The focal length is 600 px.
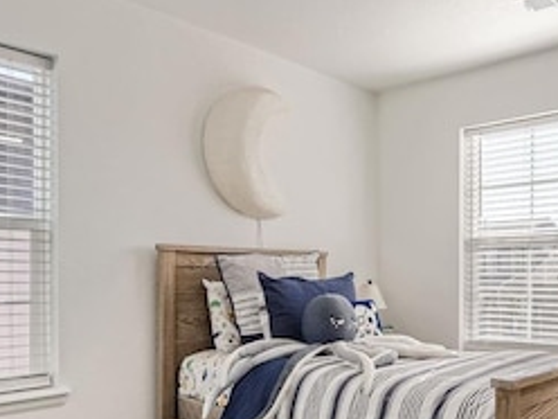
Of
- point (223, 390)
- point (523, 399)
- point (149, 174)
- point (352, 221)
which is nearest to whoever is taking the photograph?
point (523, 399)

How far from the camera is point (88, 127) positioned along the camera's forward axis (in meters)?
3.22

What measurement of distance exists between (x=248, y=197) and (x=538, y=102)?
5.84 ft

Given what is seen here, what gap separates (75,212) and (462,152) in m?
2.23

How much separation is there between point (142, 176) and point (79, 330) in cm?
81

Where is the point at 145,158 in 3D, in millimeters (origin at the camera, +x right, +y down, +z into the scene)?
(-611, -236, 3366)

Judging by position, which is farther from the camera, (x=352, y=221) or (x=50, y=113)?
(x=352, y=221)

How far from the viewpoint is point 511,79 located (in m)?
3.52

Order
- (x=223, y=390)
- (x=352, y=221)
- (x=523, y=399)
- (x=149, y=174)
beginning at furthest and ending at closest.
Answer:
(x=352, y=221)
(x=149, y=174)
(x=223, y=390)
(x=523, y=399)

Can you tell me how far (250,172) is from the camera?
11.5 feet

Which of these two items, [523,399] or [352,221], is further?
[352,221]

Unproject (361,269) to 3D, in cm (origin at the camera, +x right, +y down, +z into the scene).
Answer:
(61, 43, 423)

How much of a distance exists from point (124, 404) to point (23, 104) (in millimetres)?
1456

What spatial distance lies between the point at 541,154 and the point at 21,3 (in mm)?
2680

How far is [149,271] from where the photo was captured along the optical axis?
3323 millimetres

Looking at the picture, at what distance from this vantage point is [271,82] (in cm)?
388

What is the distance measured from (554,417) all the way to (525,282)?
1685mm

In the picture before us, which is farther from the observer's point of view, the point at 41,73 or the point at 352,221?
the point at 352,221

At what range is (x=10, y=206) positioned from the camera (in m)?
3.06

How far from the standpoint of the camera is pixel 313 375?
7.74 feet

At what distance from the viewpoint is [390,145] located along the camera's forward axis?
4296 millimetres

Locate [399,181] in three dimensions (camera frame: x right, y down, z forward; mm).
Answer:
(874, -200, 4200)

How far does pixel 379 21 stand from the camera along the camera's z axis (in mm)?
3221
